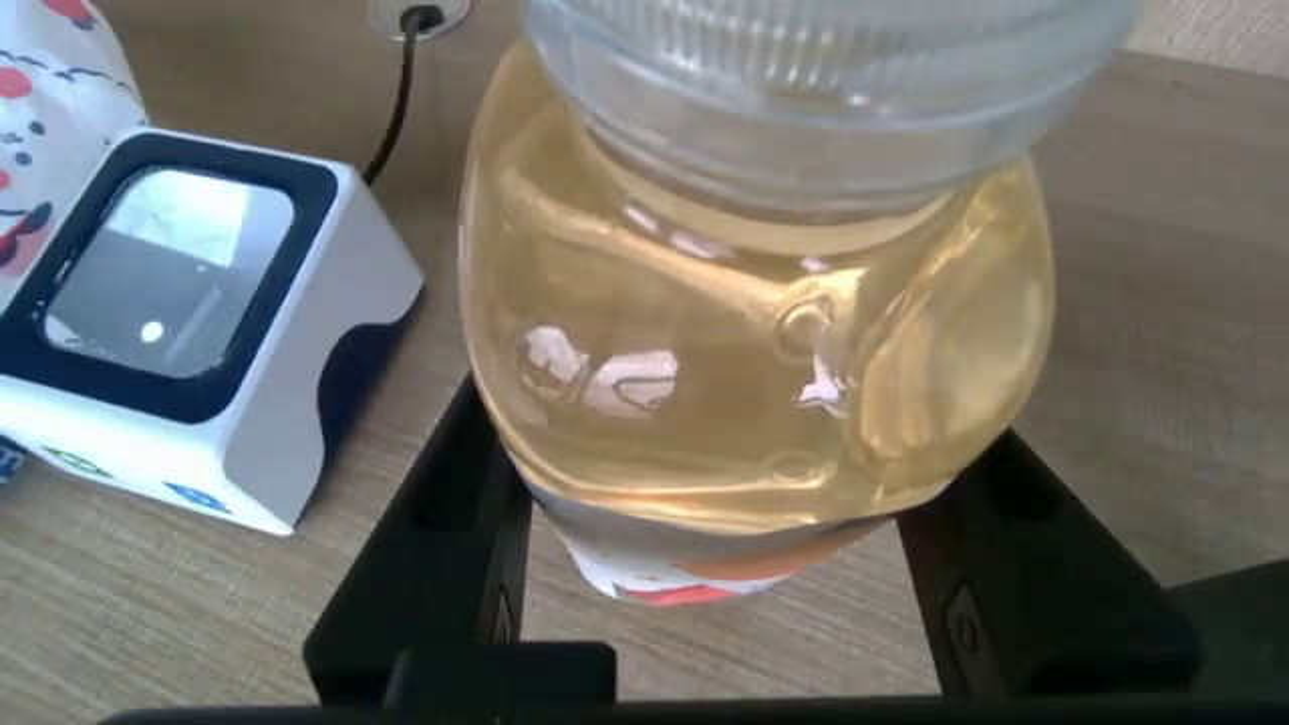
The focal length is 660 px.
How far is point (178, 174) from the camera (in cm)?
20.9
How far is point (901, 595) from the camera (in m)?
0.196
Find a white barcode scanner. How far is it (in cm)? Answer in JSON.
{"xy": [204, 321], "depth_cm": 19.0}
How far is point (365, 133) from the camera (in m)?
0.295
